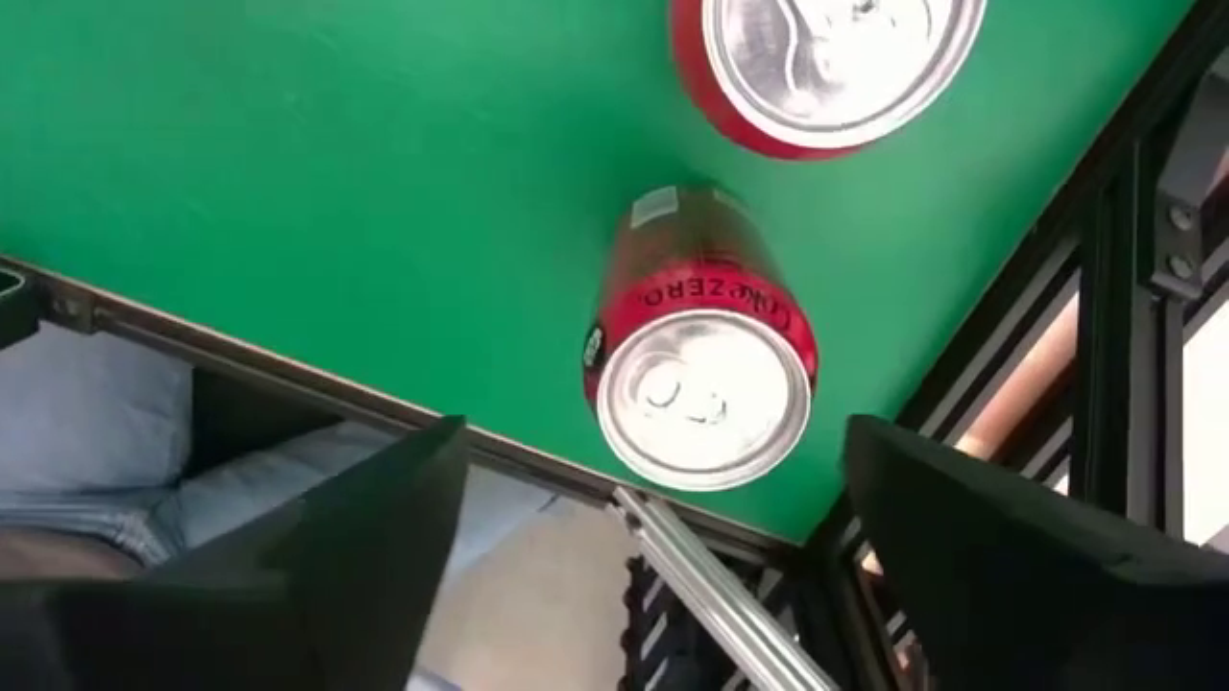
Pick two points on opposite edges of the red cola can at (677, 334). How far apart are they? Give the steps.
True size: about 5.9 cm
Opposite edges: (598, 315), (816, 369)
Size in the image = sqrt((816 - 598)^2 + (369 - 315)^2) = 225 px
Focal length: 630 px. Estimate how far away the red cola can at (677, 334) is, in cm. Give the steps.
Distance from the camera = focal length * true size / size in the image = 630 * 5.9 / 225 = 16.5 cm
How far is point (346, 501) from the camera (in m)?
0.072
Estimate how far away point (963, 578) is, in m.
0.076
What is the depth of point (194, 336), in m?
0.308
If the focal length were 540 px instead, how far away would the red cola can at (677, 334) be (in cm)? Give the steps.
Distance from the camera = focal length * true size / size in the image = 540 * 5.9 / 225 = 14.2 cm
